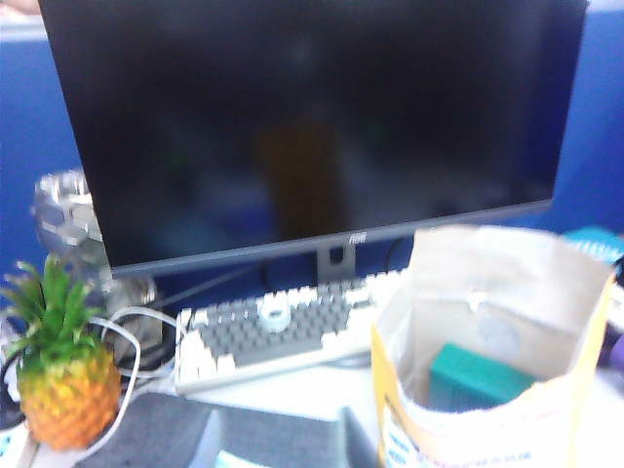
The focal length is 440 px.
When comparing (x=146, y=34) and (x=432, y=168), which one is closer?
(x=146, y=34)

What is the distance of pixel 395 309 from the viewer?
0.351 meters

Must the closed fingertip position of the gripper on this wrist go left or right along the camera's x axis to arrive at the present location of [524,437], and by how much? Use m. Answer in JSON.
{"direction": "right", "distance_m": 0.127}

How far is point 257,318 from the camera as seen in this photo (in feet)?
2.122

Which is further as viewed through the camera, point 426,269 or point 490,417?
point 426,269

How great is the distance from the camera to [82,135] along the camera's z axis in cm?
45.8

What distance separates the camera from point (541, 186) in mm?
639

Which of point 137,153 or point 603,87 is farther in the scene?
point 603,87

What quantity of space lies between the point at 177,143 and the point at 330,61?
7.47 inches

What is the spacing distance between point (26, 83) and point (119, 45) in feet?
0.613

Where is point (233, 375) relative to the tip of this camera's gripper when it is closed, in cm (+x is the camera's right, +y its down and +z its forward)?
(-10.4, 14.6, 48.4)

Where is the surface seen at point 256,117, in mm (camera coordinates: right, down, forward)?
(-71, -132, 494)

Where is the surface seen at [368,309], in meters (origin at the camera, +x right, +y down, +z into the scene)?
(0.071, 0.111, 0.660)

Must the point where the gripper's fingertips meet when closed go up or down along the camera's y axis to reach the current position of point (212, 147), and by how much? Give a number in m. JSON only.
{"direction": "up", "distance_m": 0.136}

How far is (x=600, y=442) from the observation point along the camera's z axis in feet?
1.599

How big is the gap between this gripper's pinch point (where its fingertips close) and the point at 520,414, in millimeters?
202

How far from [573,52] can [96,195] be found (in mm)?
601

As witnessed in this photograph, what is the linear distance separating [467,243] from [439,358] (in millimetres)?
119

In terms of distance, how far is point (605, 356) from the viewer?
1.924 ft

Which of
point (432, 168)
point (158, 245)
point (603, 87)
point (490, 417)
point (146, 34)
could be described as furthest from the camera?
point (603, 87)

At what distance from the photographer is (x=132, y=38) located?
0.433m

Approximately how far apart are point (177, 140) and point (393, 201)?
27.8 centimetres

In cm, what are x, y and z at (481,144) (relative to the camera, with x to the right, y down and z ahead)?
(21.1, -11.9, 58.4)

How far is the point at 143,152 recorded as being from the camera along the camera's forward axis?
1.574 ft

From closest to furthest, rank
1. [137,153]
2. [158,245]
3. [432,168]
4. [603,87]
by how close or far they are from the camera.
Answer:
1. [137,153]
2. [158,245]
3. [432,168]
4. [603,87]

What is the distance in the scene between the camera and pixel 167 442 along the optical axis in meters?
0.488

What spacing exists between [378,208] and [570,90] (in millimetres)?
296
